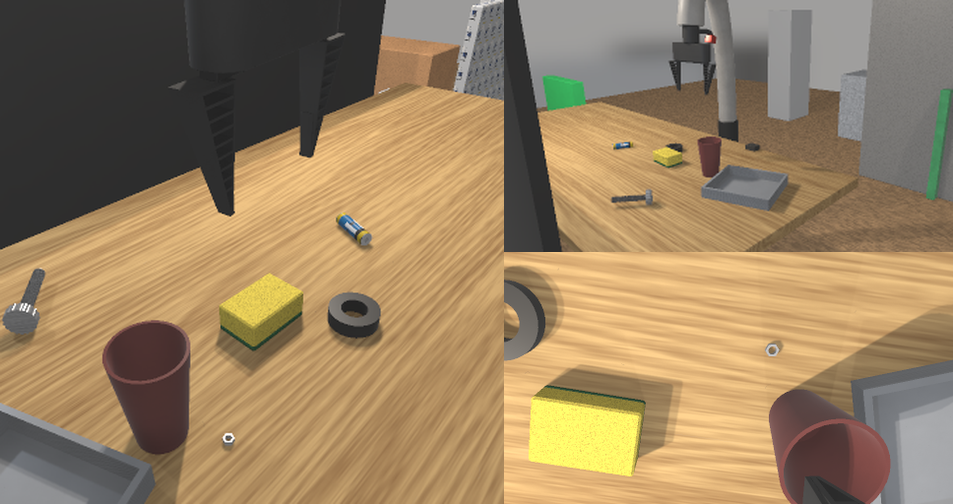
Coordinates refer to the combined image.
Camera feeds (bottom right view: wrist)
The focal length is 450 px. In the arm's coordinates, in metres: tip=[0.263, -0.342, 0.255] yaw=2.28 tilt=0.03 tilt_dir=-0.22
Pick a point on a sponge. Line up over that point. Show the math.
Sponge: at (586, 430)
Where the gripper would land: (674, 359)
Error right in the picture ≈ -0.070 m
Error up in the picture ≈ -0.049 m
Picture right, in the arm's axes = (cos(yaw), sin(yaw)) = (cos(2.28), sin(2.28)) = (-0.651, 0.759)
Picture up, in the arm's axes = (-sin(yaw), cos(yaw)) = (-0.759, -0.651)
Move = error right × picture right + error up × picture up = -0.070 × (-0.651, 0.759) + (-0.049) × (-0.759, -0.651) = (0.083, -0.021) m
Target = tip + move = (0.263, -0.342) + (0.083, -0.021) = (0.346, -0.363) m
Distance to move = √(0.083² + (-0.021)²) = 0.086 m
Already lined up (within 0.02 m)? 0.086 ≥ 0.02, so no
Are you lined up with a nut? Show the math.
Nut: at (775, 352)
Where the gripper would land: (674, 359)
Error right in the picture ≈ 0.083 m
Error up in the picture ≈ 0.006 m
Picture right, in the arm's axes = (cos(yaw), sin(yaw)) = (cos(2.28), sin(2.28)) = (-0.651, 0.759)
Picture up, in the arm's axes = (-sin(yaw), cos(yaw)) = (-0.759, -0.651)
Move = error right × picture right + error up × picture up = 0.083 × (-0.651, 0.759) + 0.006 × (-0.759, -0.651) = (-0.059, 0.059) m
Target = tip + move = (0.263, -0.342) + (-0.059, 0.059) = (0.204, -0.283) m
Distance to move = √((-0.059)² + 0.059²) = 0.083 m
Lined up (within 0.02 m)? 0.083 ≥ 0.02, so no
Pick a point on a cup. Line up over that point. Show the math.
Cup: at (825, 448)
Where the gripper would land: (674, 359)
Error right in the picture ≈ 0.124 m
Error up in the picture ≈ -0.069 m
Picture right, in the arm's axes = (cos(yaw), sin(yaw)) = (cos(2.28), sin(2.28)) = (-0.651, 0.759)
Picture up, in the arm's axes = (-sin(yaw), cos(yaw)) = (-0.759, -0.651)
Move = error right × picture right + error up × picture up = 0.124 × (-0.651, 0.759) + (-0.069) × (-0.759, -0.651) = (-0.028, 0.139) m
Target = tip + move = (0.263, -0.342) + (-0.028, 0.139) = (0.235, -0.203) m
Distance to move = √((-0.028)² + 0.139²) = 0.142 m
Already lined up (within 0.02 m)? 0.142 ≥ 0.02, so no
